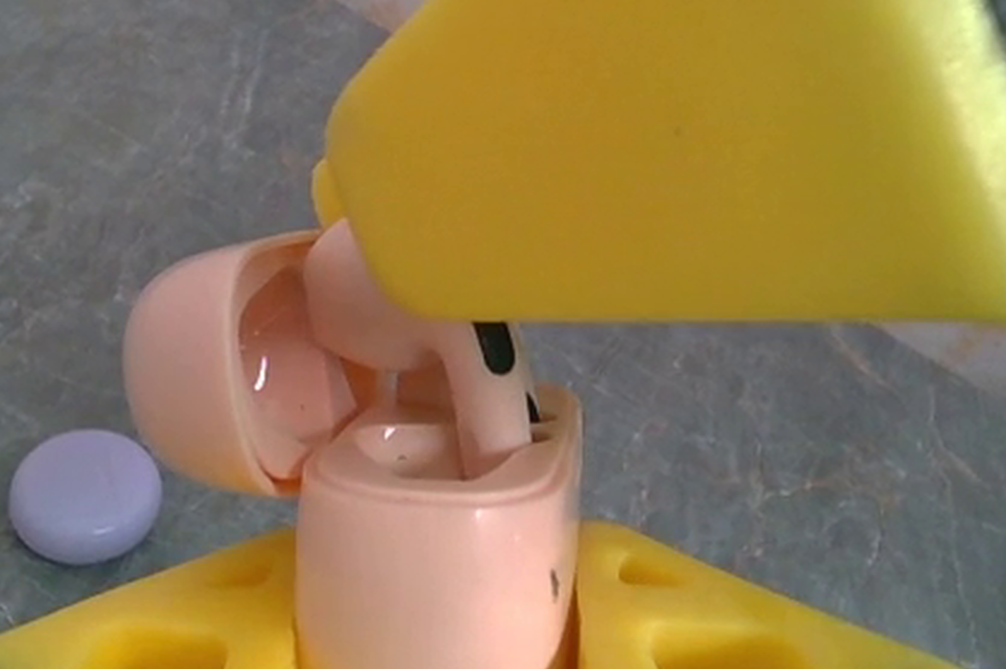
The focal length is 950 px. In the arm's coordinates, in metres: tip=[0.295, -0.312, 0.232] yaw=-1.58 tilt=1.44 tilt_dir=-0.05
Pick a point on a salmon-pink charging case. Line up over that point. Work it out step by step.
Salmon-pink charging case: at (434, 581)
Where the gripper would land: (443, 573)
Offset right in the picture ≈ -0.008 m
Offset up in the picture ≈ -0.020 m
Picture right, in the arm's axes = (cos(yaw), sin(yaw)) = (cos(-1.58), sin(-1.58)) = (-0.009, -1.000)
Picture up, in the arm's axes = (-sin(yaw), cos(yaw)) = (1.000, -0.009)
Move = offset right × picture right + offset up × picture up = -0.008 × (-0.009, -1.000) + (-0.020) × (1.000, -0.009) = (-0.020, 0.008) m
New position = tip + move = (0.295, -0.312) + (-0.020, 0.008) = (0.275, -0.304) m
Distance to move = √((-0.020)² + 0.008²) = 0.022 m
Already lined up (within 0.02 m)? 0.022 ≥ 0.02, so no
